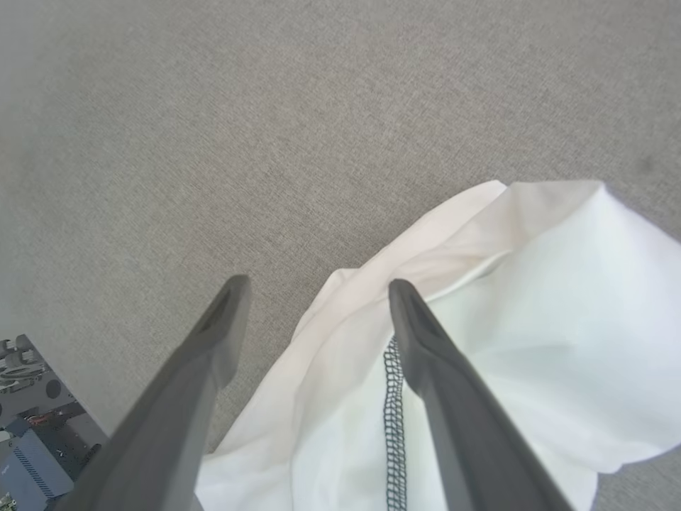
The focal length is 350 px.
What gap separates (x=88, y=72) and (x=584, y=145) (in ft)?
1.175

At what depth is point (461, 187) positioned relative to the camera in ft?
0.667

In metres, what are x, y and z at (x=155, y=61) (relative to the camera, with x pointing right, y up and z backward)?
(-0.141, 0.149, -0.251)

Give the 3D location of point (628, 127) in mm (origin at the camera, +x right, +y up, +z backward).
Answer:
(159, 71, -203)

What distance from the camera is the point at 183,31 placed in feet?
0.838

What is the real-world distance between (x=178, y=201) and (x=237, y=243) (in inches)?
2.10

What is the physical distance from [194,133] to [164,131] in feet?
0.079

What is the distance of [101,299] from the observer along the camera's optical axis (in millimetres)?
225

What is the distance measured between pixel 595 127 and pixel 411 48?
117mm

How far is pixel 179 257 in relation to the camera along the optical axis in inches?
8.51

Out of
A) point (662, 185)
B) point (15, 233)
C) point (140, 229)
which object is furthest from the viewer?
point (15, 233)

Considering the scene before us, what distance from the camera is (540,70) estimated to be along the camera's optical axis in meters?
0.216

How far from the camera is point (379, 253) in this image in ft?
0.633

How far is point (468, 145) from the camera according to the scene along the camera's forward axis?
0.684ft

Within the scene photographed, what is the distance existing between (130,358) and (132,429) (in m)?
0.190

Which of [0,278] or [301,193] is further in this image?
[0,278]

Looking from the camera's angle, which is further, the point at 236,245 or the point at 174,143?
the point at 174,143

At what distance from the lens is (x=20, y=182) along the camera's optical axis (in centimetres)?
25.4

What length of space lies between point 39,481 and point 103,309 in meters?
0.414

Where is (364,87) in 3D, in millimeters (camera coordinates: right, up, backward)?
(15, 108, -225)

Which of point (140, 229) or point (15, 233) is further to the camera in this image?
point (15, 233)

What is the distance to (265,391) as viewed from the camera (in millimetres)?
191

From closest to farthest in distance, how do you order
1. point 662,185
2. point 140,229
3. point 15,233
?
point 662,185 → point 140,229 → point 15,233
